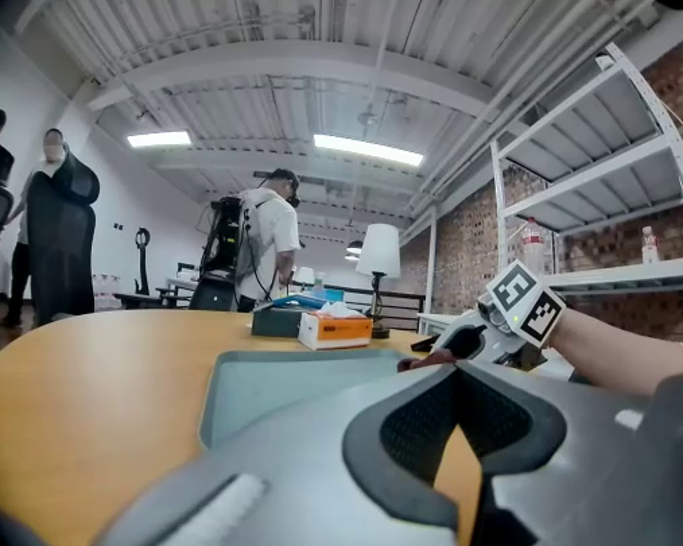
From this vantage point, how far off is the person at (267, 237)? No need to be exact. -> 1.1m
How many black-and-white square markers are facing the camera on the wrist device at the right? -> There are two square markers facing the camera.
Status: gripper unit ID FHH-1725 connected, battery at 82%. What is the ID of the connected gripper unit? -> FHH-1725
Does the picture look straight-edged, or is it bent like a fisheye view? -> Bent, like a fisheye view
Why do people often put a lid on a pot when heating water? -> A lid keeps heat and steam in, so the water boils sooner.
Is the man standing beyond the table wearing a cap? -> Yes, he is wearing a dark cap.
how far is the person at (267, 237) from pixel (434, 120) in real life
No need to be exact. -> 2.3m
